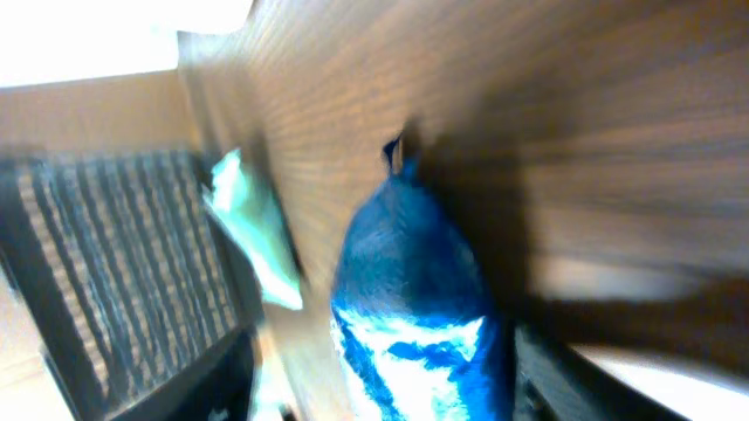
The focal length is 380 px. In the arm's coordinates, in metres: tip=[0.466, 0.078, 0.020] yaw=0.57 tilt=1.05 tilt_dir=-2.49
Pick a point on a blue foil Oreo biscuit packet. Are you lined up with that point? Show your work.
Blue foil Oreo biscuit packet: pixel (417, 323)
Going straight down, the gripper lands at: (370, 348)
Offset right in the picture ~ 0.009 m
Offset up in the picture ~ 0.013 m
Picture right, in the arm's axes = (cos(yaw), sin(yaw)) = (cos(0.57), sin(0.57)) = (0.842, 0.540)
Picture up, in the arm's axes = (-sin(yaw), cos(yaw)) = (-0.540, 0.842)
Move = offset right * picture right + offset up * picture up = 0.009 * (0.842, 0.540) + 0.013 * (-0.540, 0.842) = (0.001, 0.016) m
Goal = tip + move = (0.466, 0.078) + (0.001, 0.016) = (0.467, 0.094) m
Distance to move = sqrt(0.001**2 + 0.016**2) = 0.016 m
Lined up (within 0.02 m)? 0.016 < 0.02, so yes
